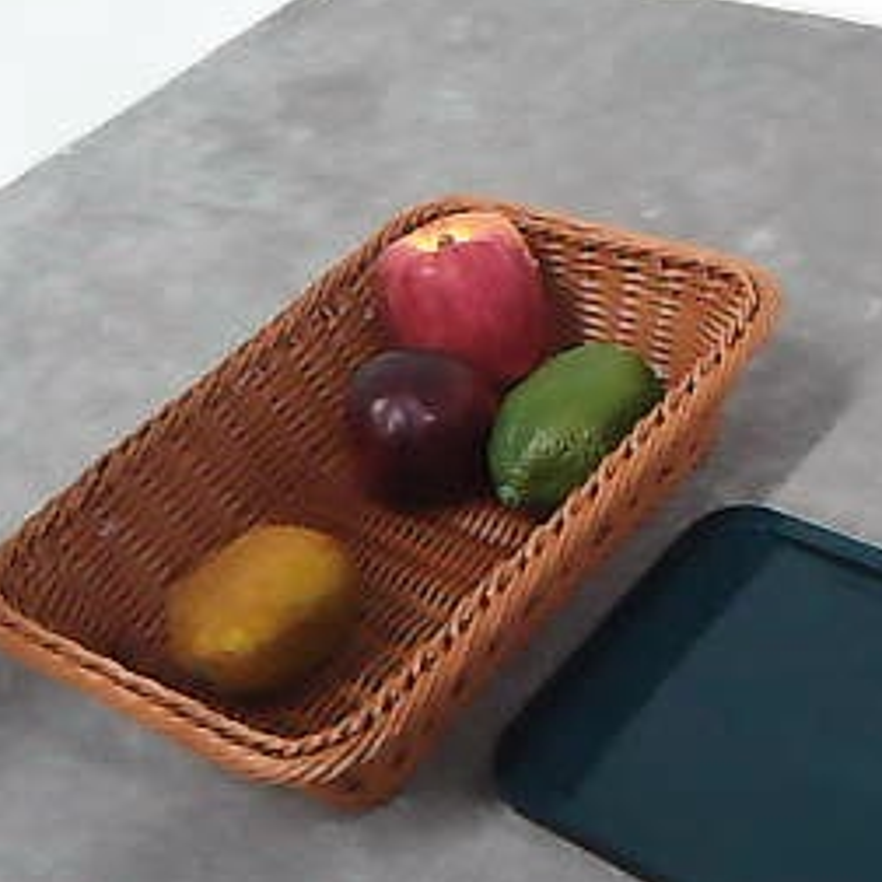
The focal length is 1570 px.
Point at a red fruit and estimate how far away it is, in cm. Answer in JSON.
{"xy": [463, 285], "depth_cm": 63.6}
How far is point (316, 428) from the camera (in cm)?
66.1
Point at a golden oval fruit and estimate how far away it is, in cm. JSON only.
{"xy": [264, 603], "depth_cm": 55.4}
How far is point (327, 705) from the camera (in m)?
0.57
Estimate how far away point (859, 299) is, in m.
0.71
